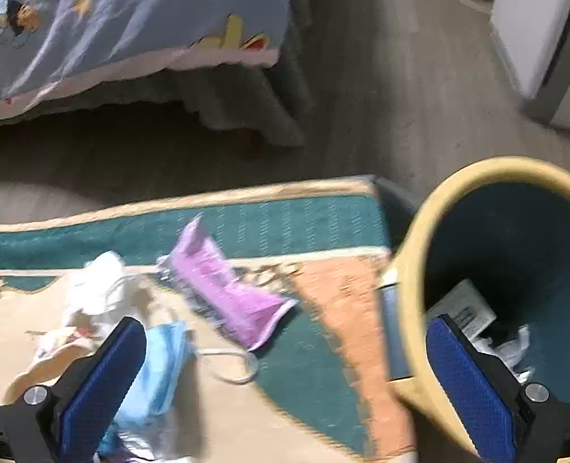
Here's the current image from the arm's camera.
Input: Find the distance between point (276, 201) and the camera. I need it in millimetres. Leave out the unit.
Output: 304
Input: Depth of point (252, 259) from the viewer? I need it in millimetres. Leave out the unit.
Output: 283
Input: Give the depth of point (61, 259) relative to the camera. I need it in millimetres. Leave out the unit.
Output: 303
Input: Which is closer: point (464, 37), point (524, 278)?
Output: point (524, 278)
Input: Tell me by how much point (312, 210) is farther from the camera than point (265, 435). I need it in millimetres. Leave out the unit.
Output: 76
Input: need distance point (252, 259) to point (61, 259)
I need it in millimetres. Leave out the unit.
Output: 201
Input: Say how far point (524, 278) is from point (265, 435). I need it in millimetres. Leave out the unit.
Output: 358
